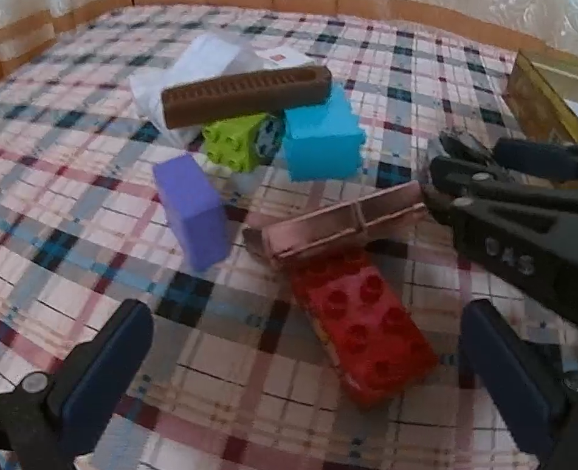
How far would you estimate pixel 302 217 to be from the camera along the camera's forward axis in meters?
0.14

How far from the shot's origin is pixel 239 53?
0.693ft

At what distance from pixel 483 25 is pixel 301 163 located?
36.6 cm

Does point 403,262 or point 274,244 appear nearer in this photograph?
point 274,244

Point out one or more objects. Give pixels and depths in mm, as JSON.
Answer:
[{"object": "green brick", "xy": [234, 143], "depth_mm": 195}, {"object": "brown flat box", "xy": [341, 228], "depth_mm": 143}, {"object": "brown ribbed bar", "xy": [247, 97], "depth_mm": 191}, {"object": "blue studded brick", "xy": [323, 140], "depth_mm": 192}, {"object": "red studded brick", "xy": [365, 328], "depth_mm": 131}, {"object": "purple block", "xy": [195, 213], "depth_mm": 145}]

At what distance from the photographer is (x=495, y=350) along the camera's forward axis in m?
0.08

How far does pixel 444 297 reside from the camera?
162 millimetres

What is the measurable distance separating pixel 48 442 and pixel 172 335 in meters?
0.10

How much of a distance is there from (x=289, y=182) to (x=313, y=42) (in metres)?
0.23

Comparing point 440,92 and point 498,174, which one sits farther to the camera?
point 440,92

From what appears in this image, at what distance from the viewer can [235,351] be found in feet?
0.47

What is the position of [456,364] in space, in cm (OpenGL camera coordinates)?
(7.0, -5.6, -14.0)

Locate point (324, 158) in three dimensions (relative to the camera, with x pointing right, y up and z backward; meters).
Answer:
(0.020, 0.042, -0.202)

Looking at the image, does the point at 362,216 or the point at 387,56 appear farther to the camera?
the point at 387,56

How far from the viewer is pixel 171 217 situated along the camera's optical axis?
15.6 centimetres

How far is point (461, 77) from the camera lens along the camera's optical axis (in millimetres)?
320

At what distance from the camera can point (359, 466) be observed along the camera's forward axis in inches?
4.49

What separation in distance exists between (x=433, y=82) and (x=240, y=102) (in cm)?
20.9
